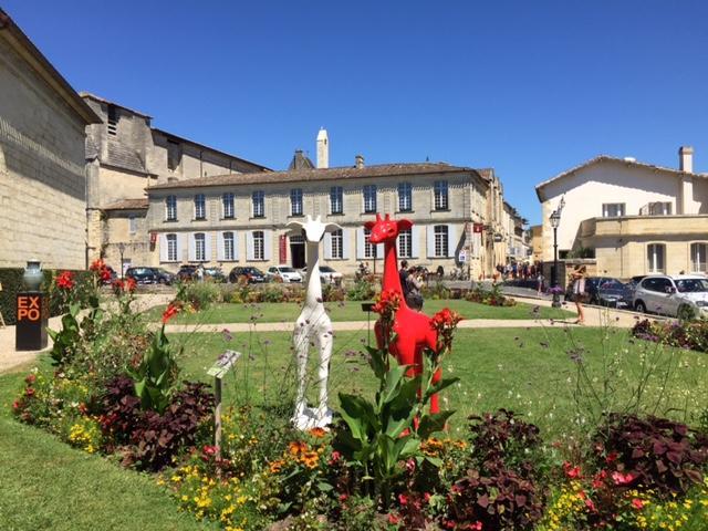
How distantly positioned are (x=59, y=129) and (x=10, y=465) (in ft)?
61.1

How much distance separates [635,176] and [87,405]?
37.4 metres

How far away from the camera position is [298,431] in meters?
4.16

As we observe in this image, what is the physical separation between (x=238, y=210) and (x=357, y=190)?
9.37 metres

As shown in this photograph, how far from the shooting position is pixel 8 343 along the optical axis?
424 inches

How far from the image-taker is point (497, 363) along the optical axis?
334 inches

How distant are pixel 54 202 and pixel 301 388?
58.0 feet

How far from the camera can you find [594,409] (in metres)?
5.12

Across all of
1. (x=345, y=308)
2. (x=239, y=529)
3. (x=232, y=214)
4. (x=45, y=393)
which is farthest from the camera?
(x=232, y=214)

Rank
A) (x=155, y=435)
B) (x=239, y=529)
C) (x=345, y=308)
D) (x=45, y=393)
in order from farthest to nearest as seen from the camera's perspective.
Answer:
(x=345, y=308), (x=45, y=393), (x=155, y=435), (x=239, y=529)

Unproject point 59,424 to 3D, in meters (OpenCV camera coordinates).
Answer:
(-2.74, 1.48, 5.09)

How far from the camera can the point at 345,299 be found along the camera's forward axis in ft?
71.2

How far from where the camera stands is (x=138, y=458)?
431 centimetres

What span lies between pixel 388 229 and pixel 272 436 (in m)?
2.01

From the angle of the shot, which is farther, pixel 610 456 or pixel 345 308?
pixel 345 308

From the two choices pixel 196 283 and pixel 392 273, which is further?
pixel 196 283

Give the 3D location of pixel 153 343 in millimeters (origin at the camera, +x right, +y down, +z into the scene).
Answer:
(-1753, 681, 4777)

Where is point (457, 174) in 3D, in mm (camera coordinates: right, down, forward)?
(7087, -6253, 37500)

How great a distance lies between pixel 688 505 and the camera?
301 cm

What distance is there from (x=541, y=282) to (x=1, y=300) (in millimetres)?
20307

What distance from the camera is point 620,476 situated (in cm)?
327

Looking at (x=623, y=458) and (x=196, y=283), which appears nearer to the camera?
(x=623, y=458)

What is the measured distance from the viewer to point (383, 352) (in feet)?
11.9
